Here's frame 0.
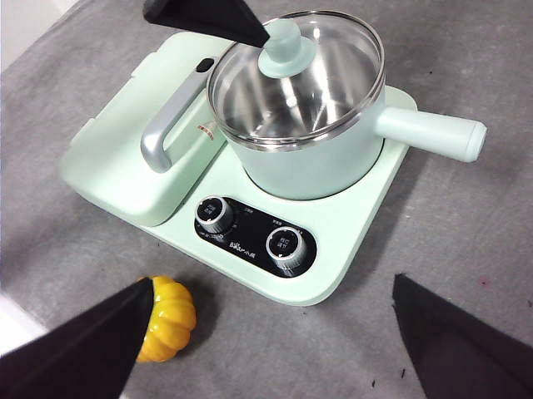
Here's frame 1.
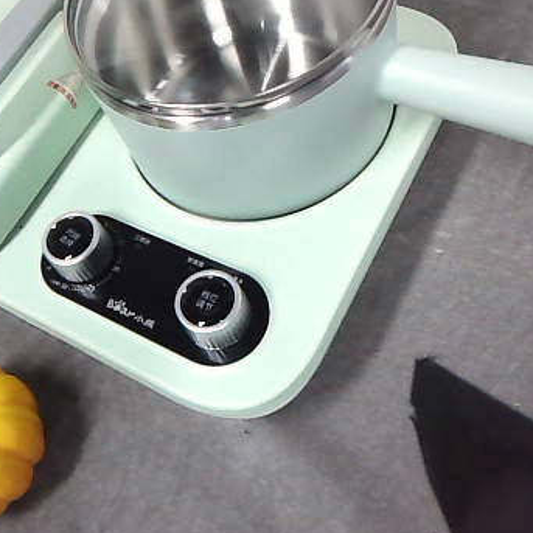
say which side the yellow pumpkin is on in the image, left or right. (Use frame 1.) left
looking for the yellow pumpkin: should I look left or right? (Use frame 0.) left
